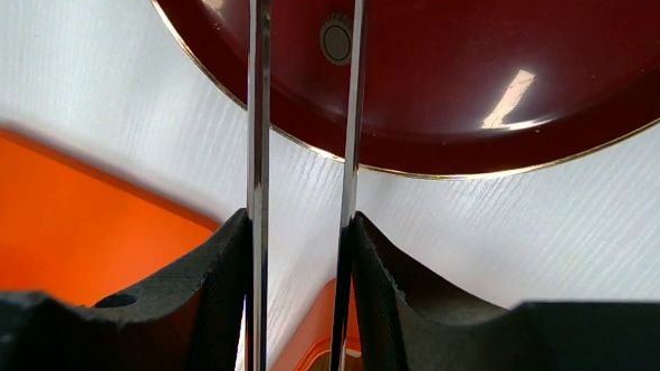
Assuming the camera doesn't move, which way should the dark red plate seen at x=510, y=60 be pushed sideways so it sits in the horizontal centre of the image?
Left.

Is a 60 millimeters forward movement of the gripper going to overshoot the dark red plate seen at x=510, y=60 with the fingertips? Answer yes or no.
No.

